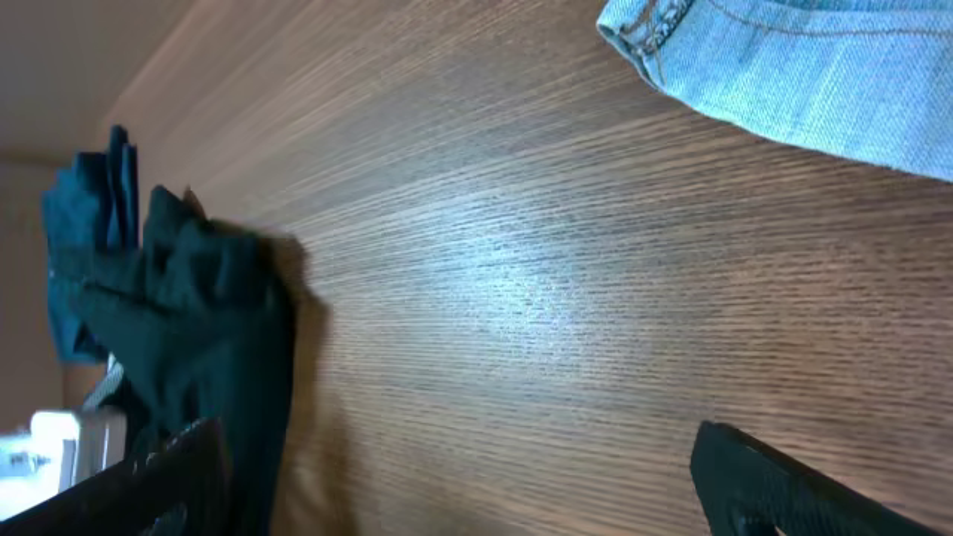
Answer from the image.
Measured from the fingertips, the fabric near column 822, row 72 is 4.9 inches away.
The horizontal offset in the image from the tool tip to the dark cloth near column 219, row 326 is 6.2 inches left.
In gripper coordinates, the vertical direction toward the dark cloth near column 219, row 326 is down.
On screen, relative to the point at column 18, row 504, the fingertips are higher.
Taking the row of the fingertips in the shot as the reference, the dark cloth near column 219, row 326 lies above it.
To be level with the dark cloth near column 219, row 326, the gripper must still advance 7.2 inches.
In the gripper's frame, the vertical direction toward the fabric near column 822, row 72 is up.
